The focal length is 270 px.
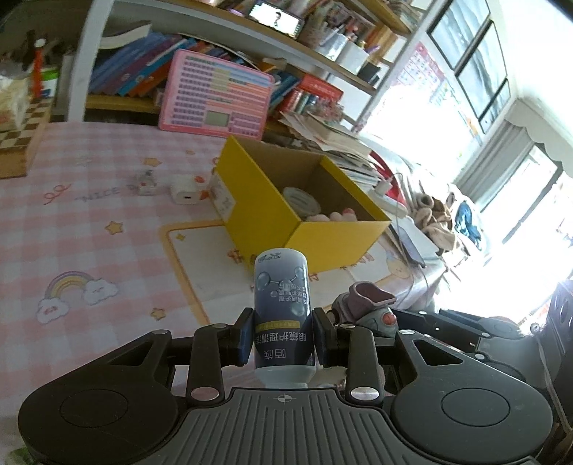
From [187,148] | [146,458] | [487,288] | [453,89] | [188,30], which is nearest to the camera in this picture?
[146,458]

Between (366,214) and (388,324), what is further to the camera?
(366,214)

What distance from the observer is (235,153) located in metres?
0.397

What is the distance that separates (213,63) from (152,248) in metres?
0.533

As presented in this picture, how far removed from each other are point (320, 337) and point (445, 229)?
6.785 feet

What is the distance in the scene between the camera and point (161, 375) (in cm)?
6.9

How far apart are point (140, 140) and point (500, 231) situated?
4186 millimetres

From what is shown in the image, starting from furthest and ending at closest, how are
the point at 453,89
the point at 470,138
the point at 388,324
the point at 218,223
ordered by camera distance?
the point at 470,138
the point at 453,89
the point at 218,223
the point at 388,324

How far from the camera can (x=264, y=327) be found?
126 mm

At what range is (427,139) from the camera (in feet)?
6.252

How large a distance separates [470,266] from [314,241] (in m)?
2.387

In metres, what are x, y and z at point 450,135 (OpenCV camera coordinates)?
(1.496, -0.912, 2.070)

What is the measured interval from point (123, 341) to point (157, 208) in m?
0.221

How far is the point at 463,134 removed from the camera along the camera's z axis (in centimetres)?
220.3

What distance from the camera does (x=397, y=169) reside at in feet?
5.055

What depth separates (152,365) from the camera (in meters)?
0.066

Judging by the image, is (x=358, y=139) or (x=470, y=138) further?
(x=470, y=138)

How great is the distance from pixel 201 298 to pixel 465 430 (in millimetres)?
304

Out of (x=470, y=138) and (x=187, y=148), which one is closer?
(x=187, y=148)

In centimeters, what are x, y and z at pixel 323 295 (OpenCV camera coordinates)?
(5.8, 9.8, 41.0)

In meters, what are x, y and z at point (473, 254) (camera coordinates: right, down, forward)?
(1.949, 0.202, 2.347)

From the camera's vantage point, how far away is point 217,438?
1.68 inches

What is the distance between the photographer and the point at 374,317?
0.615 ft
